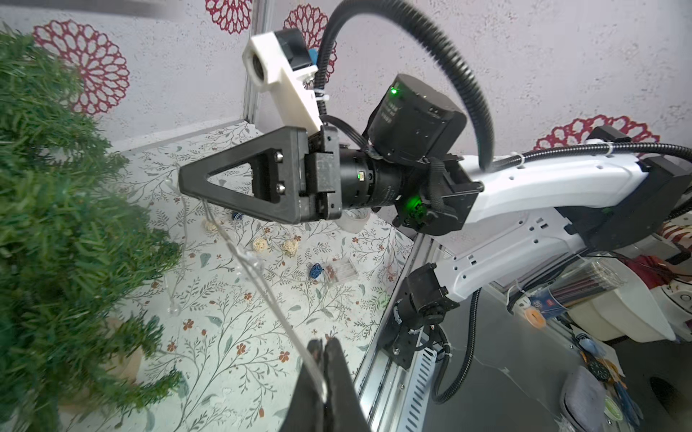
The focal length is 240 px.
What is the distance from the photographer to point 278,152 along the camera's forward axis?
0.157m

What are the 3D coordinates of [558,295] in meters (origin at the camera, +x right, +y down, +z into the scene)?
(0.578, 0.192, 0.608)

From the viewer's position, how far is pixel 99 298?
208mm

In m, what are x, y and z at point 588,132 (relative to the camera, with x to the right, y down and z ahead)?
(0.534, -0.157, 0.497)

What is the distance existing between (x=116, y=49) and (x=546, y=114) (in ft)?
3.015

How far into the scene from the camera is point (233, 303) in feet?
1.457

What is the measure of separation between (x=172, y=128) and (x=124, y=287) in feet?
2.030

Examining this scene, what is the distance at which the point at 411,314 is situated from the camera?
0.486 meters

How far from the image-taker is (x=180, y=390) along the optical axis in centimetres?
34.3

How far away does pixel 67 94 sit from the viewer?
27.9cm

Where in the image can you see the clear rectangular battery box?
(338, 273)

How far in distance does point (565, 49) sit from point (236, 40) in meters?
0.790

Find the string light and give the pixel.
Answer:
(247, 258)

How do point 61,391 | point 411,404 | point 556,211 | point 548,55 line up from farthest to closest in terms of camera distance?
1. point 548,55
2. point 411,404
3. point 556,211
4. point 61,391

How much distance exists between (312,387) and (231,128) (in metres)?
0.857

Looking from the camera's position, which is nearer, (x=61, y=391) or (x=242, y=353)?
(x=61, y=391)

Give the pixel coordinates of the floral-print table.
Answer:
(225, 336)

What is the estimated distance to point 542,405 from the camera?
51.4 cm

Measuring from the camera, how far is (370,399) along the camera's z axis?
1.368ft

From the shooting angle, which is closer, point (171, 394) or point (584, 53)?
point (171, 394)
